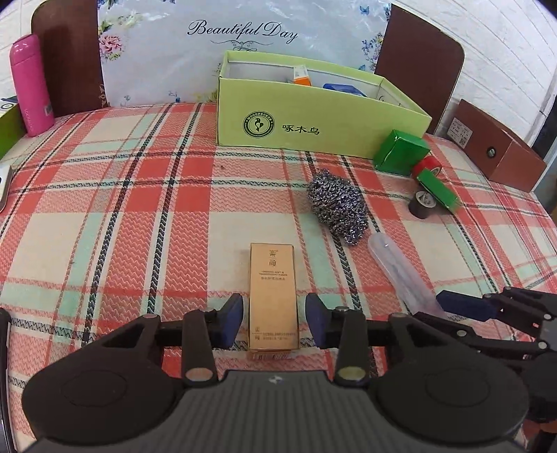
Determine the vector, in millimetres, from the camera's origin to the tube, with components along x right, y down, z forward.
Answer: (117, 31, 220)
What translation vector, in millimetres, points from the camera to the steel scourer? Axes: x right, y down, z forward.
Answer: (54, -25, 216)
